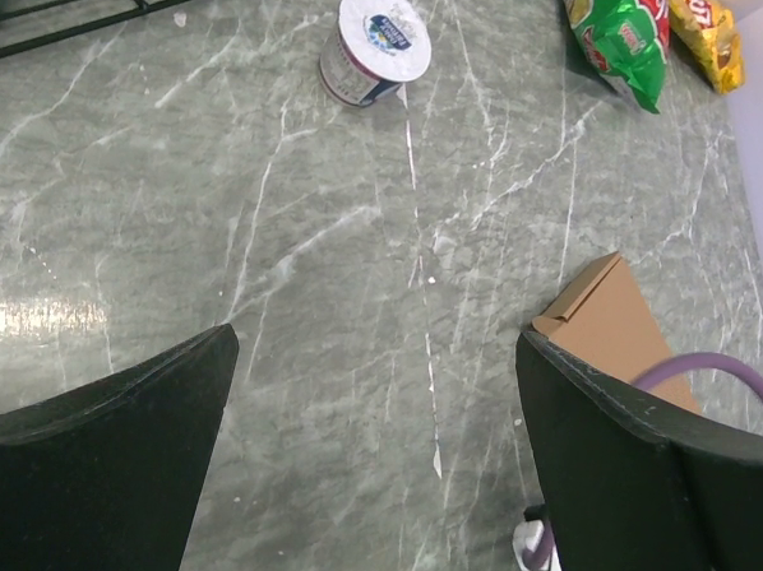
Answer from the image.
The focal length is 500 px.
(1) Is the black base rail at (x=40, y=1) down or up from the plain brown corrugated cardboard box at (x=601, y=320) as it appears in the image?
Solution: up
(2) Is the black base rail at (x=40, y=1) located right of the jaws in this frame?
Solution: No.
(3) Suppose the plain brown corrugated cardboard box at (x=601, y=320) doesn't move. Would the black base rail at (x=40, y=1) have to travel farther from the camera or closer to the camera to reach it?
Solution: farther
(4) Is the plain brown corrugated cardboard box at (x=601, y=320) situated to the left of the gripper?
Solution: No.
